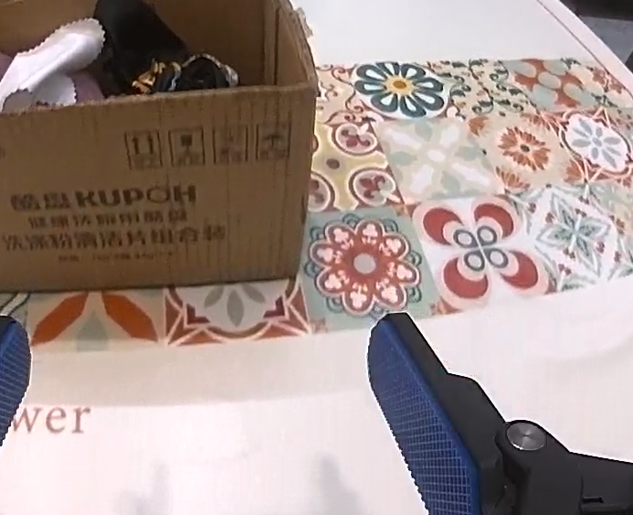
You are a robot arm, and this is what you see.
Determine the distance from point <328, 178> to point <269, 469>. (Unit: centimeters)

About 23 cm

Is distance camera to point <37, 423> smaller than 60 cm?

Yep

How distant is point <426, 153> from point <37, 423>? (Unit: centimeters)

About 37 cm

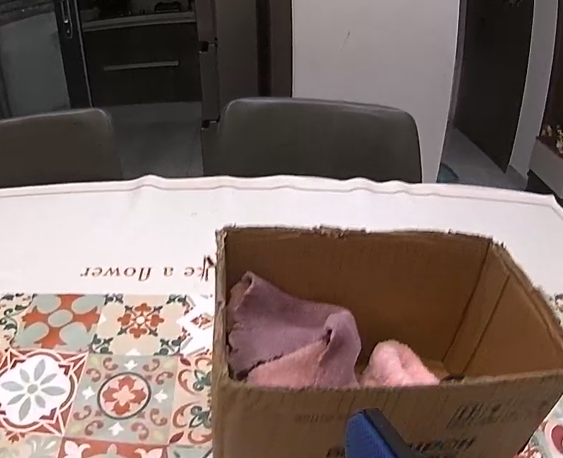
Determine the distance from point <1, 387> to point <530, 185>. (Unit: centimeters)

About 300 cm

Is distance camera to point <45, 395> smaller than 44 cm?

Yep

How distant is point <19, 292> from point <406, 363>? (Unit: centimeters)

About 44 cm

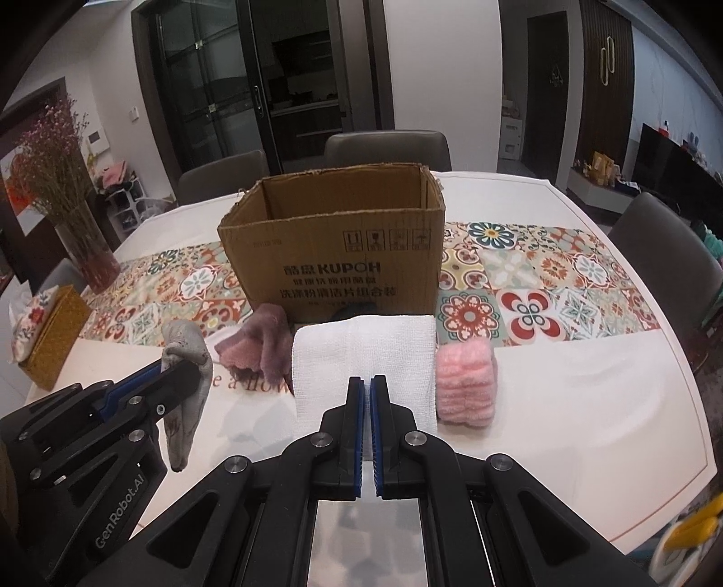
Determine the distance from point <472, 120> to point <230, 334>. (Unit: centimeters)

About 156 cm

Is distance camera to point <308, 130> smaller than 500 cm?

Yep

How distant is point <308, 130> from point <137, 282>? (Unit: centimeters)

About 328 cm

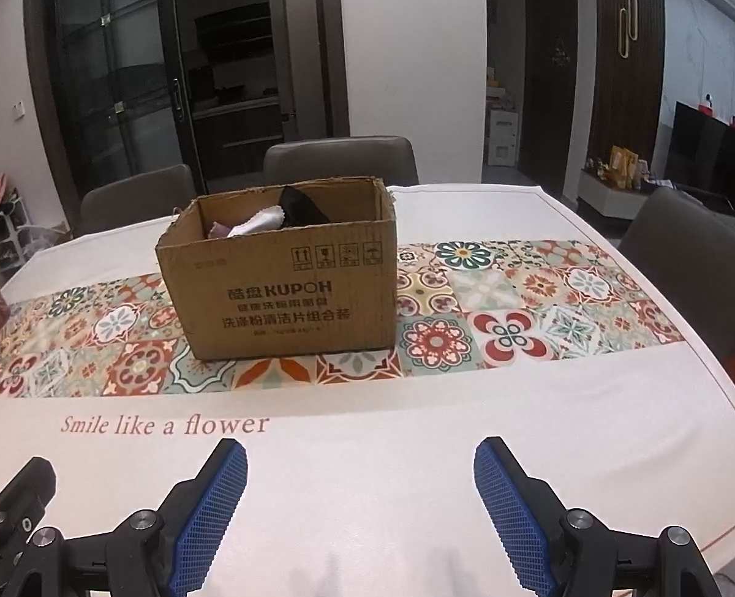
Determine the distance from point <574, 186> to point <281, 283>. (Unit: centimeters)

About 296 cm

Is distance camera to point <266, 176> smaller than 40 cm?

Nope

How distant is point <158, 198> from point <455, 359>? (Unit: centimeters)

About 85 cm

